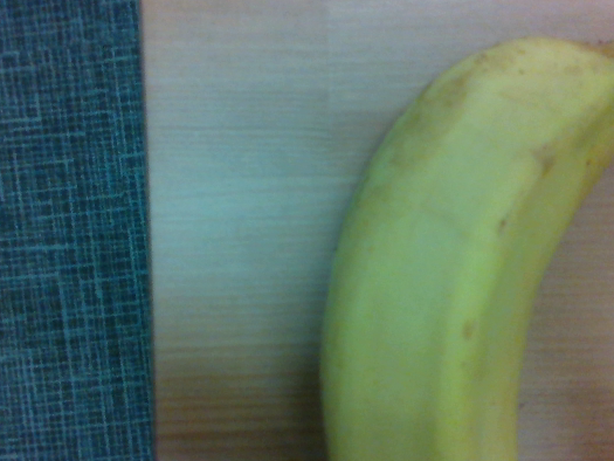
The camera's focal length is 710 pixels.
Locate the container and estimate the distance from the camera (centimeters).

I can't see the container here.

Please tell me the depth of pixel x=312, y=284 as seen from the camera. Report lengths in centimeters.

Somewhere near 14.2 centimetres.

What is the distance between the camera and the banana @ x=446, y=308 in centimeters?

Around 10.6 centimetres.

